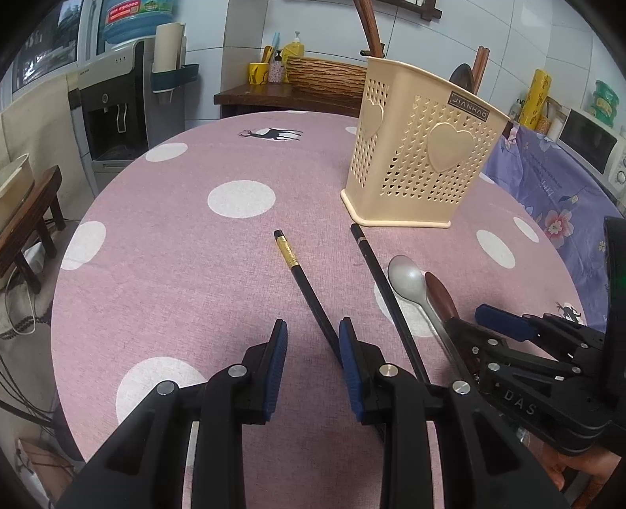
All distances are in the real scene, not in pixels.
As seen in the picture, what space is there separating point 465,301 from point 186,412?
0.218m

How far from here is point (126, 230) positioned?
18.2 centimetres

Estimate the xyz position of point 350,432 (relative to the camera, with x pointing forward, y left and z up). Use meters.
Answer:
(0.107, -0.021, -0.098)

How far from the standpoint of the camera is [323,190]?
26.4 cm

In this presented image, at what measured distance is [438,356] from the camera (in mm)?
145

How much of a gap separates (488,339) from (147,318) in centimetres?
22.0

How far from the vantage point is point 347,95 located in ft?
2.193

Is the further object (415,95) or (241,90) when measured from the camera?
(241,90)

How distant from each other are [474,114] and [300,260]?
0.649 ft

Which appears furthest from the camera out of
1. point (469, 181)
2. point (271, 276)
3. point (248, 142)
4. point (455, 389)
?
point (248, 142)

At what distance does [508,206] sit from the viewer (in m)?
0.373

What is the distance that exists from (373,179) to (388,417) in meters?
0.182

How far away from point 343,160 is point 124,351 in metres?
0.340

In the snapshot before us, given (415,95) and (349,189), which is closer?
(415,95)

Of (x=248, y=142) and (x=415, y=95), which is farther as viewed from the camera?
(x=248, y=142)

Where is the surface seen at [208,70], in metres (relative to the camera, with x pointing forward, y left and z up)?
(0.620, 0.370, 0.661)

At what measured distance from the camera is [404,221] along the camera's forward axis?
0.239 m

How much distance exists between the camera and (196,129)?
37.2cm

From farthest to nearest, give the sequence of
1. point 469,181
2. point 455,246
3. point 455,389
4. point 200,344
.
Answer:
point 455,246 → point 469,181 → point 200,344 → point 455,389

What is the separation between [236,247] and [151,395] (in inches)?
5.59

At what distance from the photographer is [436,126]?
0.156m

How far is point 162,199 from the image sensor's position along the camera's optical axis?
0.718ft

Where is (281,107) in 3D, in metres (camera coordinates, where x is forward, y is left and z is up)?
(0.675, 0.100, 0.474)
